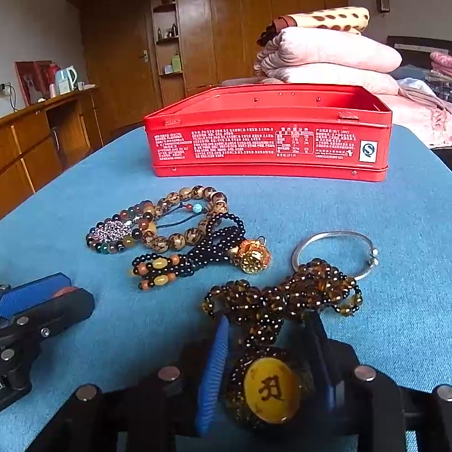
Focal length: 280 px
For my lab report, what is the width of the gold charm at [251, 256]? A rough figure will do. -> 21 millimetres
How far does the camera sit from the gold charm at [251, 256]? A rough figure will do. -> 154 millimetres
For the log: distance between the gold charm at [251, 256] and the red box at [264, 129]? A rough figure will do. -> 136 millimetres
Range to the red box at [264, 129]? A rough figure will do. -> 231 millimetres
